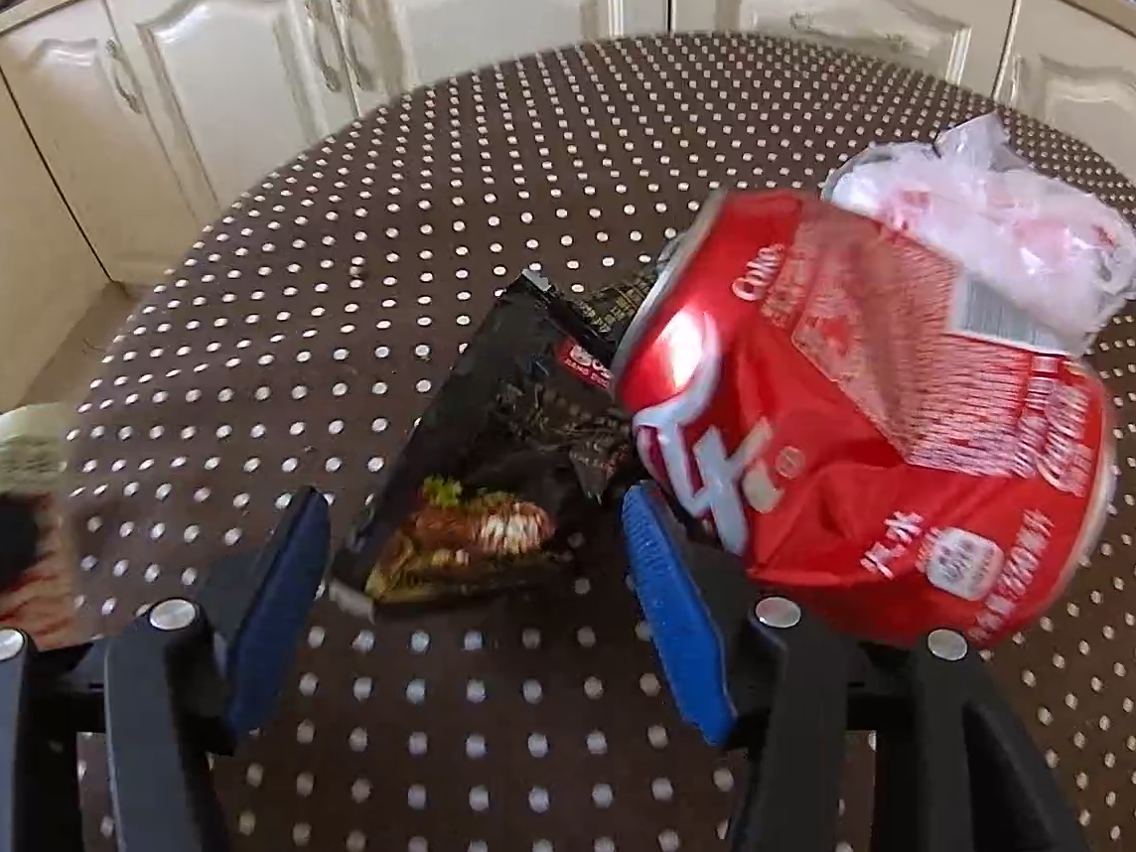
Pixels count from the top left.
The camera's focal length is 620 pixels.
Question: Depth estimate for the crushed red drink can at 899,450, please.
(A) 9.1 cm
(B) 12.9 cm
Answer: (A) 9.1 cm

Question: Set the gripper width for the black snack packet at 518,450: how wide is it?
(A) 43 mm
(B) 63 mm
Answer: (A) 43 mm

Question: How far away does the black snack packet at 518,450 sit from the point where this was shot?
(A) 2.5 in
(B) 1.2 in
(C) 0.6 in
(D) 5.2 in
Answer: (D) 5.2 in

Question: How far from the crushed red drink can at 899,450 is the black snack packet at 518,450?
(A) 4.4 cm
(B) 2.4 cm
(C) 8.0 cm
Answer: (C) 8.0 cm

